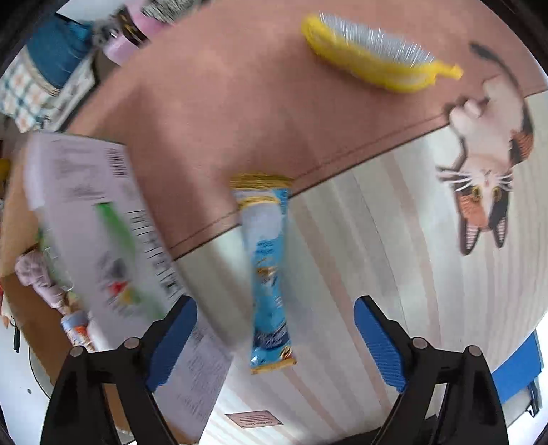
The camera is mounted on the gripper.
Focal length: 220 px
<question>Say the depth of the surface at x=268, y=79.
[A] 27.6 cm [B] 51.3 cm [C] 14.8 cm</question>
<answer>C</answer>
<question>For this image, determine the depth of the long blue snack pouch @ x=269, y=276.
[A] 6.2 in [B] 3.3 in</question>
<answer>A</answer>
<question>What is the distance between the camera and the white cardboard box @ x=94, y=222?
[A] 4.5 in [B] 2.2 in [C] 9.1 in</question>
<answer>A</answer>
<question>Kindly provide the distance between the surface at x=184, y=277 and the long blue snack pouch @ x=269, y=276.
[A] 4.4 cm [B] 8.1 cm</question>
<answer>B</answer>
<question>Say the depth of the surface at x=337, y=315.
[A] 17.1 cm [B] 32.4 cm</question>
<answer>A</answer>
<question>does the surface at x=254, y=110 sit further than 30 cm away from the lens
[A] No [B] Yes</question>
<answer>A</answer>
